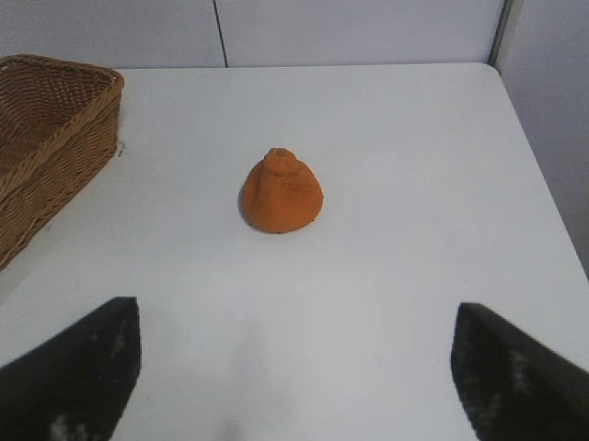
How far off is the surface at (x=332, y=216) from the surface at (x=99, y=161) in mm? 274mm
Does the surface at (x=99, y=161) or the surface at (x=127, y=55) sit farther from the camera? the surface at (x=127, y=55)
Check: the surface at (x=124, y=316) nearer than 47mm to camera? no
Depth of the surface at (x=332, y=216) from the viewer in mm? 485mm
